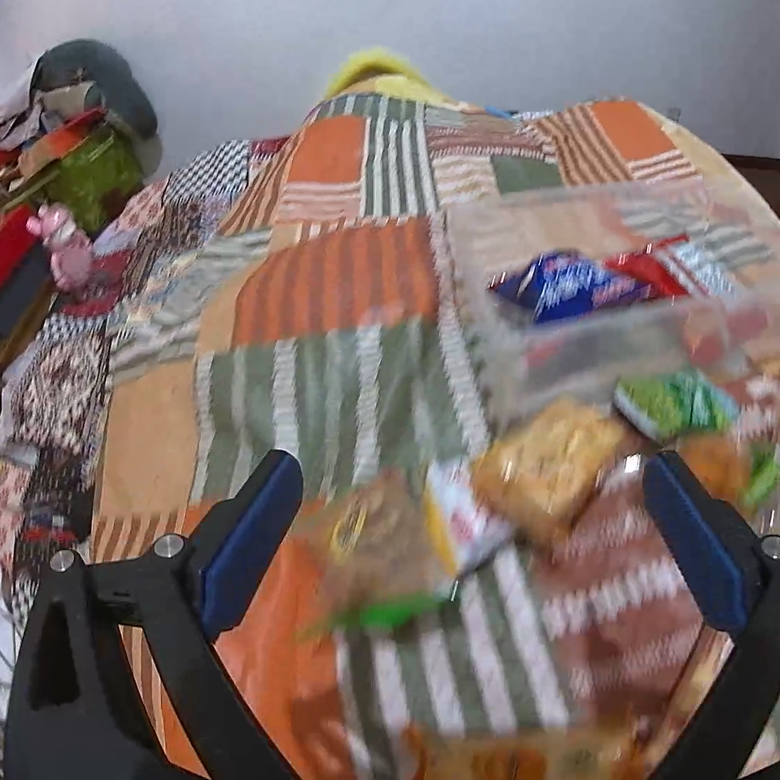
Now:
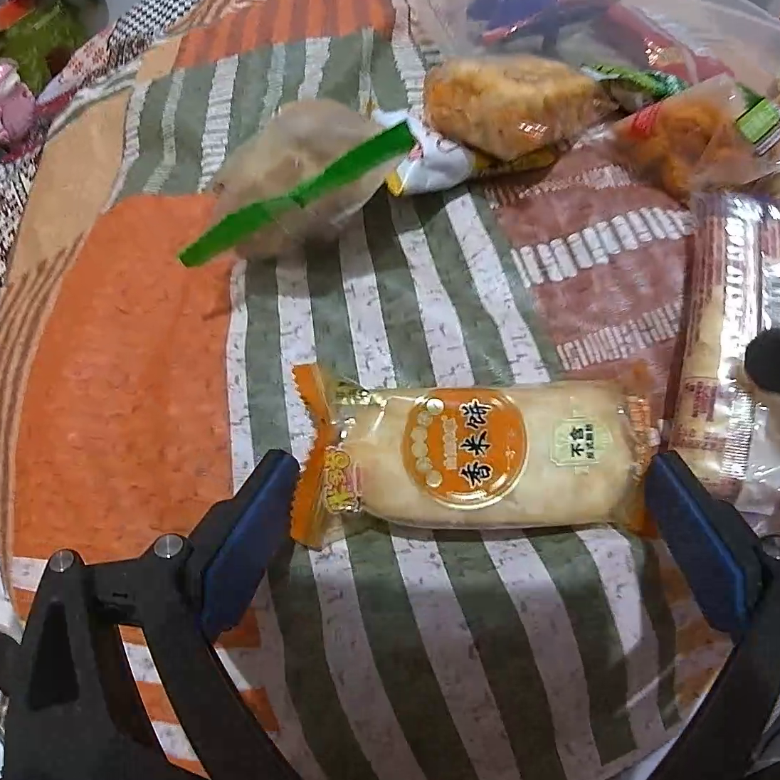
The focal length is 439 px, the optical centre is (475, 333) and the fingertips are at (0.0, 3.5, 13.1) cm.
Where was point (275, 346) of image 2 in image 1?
[380, 716]
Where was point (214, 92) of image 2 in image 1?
[277, 383]
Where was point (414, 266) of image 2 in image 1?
[469, 621]
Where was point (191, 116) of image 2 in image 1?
[259, 409]
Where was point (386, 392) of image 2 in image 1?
[458, 742]
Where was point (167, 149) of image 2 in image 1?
[242, 441]
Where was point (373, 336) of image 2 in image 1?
[445, 688]
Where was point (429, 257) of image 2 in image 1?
[480, 612]
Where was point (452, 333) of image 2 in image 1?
[498, 678]
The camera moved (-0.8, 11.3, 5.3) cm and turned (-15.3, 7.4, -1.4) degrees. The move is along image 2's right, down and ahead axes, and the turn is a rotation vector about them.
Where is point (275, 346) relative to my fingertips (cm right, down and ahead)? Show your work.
Match in image 1: (380, 716)
Lens distortion: too large to triangulate
Depth by eye ≈ 13.2 cm
Right of the camera ≈ -6.5 cm
Down from the camera ≈ 0.5 cm
From the fingertips = (right, down, depth) - fingertips = (-6.5, 0.5, 13.2) - (0.0, 3.5, 13.1) = (-6.5, -3.0, 0.1) cm
Between the fingers? no
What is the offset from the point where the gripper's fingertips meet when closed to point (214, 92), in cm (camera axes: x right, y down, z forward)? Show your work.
Match in image 1: (277, 383)
Lens distortion: too large to triangulate
Depth by eye ≈ 21.4 cm
Right of the camera ≈ -16.8 cm
Down from the camera ≈ -15.5 cm
From the fingertips = (right, down, depth) - fingertips = (-16.8, -15.5, 21.4) - (0.0, 3.5, 13.1) = (-16.8, -19.0, 8.3) cm
Between the fingers? no
